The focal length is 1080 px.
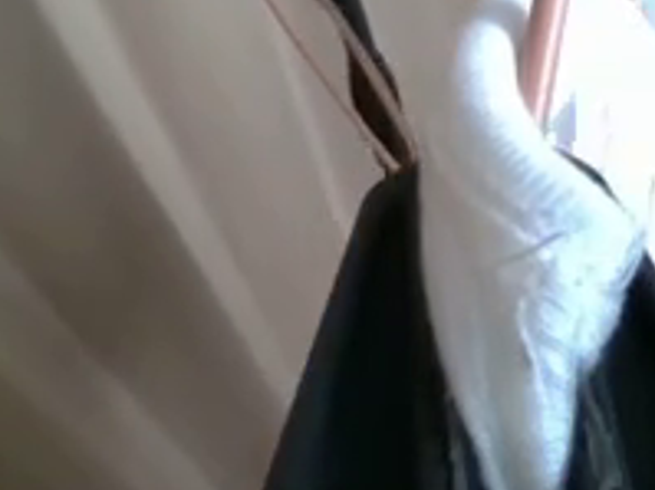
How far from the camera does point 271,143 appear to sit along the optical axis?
103.9cm

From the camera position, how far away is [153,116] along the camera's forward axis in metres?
0.88

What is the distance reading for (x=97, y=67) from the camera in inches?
31.87

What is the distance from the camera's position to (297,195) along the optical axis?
3.641ft

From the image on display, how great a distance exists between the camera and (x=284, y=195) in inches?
42.93

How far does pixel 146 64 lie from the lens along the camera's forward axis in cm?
85.4

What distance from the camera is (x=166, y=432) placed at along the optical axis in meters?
1.02

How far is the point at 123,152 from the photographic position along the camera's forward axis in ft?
2.83

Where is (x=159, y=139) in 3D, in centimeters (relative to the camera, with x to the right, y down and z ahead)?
(-13.7, -8.8, 89.7)

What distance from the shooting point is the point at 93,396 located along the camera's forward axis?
917 millimetres
